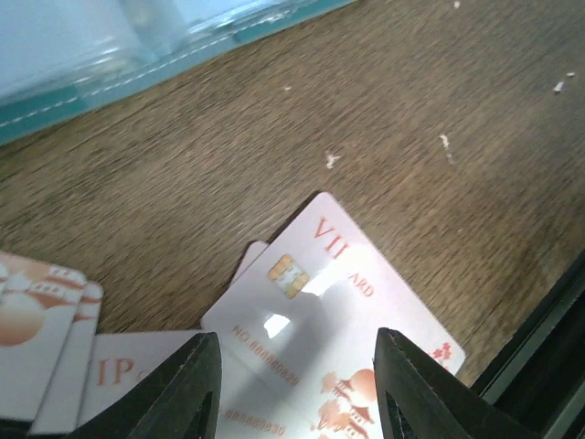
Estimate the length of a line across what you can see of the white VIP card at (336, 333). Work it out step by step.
Real size ≈ 5.5 cm
Edge pixels: (277, 393), (397, 273)
Size in pixels = √((397 − 277)² + (393 − 273)²) = 170 px
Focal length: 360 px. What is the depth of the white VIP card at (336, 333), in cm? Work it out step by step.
Distance = focal length × real size ÷ size in pixels = 360 × 5.5 ÷ 170 = 11.6 cm
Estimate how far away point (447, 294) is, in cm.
13.2
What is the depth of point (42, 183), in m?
0.086
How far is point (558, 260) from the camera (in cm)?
15.6
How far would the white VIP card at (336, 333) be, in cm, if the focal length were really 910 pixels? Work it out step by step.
Distance = focal length × real size ÷ size in pixels = 910 × 5.5 ÷ 170 = 29.4 cm
